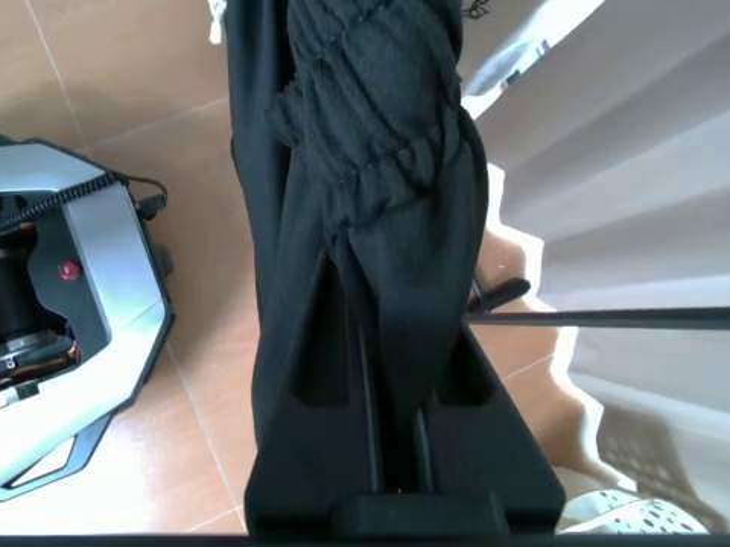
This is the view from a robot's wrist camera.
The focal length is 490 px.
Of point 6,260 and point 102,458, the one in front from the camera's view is point 6,260.
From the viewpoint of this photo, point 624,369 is 107.3 centimetres away.
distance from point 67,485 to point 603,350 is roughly 120.4 centimetres
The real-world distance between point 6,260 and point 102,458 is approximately 48.7 centimetres.
